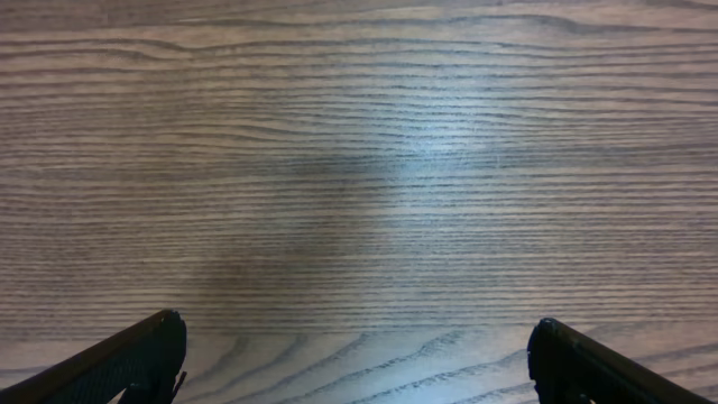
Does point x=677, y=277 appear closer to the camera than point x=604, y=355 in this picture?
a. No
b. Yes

a. No

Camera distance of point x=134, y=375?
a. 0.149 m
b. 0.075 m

b. 0.075 m

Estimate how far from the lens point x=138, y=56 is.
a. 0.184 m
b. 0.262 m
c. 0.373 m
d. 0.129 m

a. 0.184 m

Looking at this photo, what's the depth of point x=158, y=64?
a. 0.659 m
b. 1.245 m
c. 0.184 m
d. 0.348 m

c. 0.184 m

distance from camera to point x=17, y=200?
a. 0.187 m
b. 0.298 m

a. 0.187 m

